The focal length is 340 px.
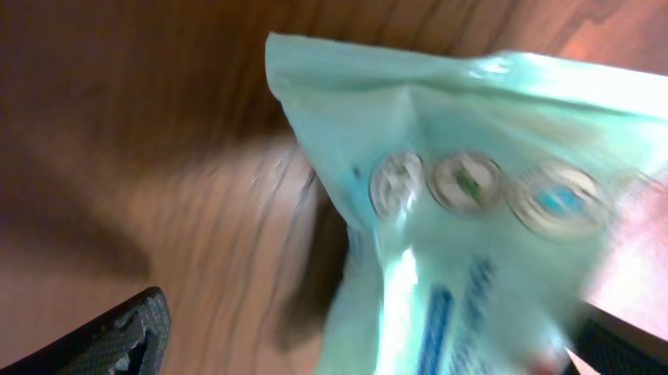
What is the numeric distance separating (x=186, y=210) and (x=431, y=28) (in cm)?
8.1

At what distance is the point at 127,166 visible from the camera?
8.5 centimetres

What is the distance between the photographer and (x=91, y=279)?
0.325ft

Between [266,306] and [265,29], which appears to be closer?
[265,29]

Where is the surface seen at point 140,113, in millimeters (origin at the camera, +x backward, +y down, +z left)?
(-80, -17, 45)

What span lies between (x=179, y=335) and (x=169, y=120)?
3.00 inches

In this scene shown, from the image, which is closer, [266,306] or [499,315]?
[499,315]

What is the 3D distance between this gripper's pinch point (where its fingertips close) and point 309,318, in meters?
0.032

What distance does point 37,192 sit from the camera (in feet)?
0.276

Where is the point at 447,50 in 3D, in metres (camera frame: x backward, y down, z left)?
(-0.087, -0.035, -0.030)

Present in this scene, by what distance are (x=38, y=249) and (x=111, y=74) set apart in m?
0.055

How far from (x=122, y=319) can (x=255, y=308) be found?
1.95 inches

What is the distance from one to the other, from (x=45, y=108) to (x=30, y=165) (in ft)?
0.051

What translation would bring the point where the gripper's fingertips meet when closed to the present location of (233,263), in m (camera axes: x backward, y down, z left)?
(-0.010, -0.011, 0.030)

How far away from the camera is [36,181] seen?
0.083 metres

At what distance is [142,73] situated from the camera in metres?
0.076

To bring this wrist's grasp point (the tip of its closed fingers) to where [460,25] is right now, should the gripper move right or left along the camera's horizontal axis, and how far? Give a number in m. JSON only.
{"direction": "right", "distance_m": 0.033}

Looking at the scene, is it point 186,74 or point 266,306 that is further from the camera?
point 266,306

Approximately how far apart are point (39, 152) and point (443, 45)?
10.2cm

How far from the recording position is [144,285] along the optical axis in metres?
0.103

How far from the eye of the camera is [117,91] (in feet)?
0.253

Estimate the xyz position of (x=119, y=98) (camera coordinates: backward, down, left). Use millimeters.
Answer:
(-78, -20, 49)

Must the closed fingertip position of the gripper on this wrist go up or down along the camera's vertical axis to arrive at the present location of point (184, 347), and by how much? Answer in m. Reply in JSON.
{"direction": "down", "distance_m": 0.023}

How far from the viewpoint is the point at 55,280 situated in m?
0.097

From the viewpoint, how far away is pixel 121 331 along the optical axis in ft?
0.234
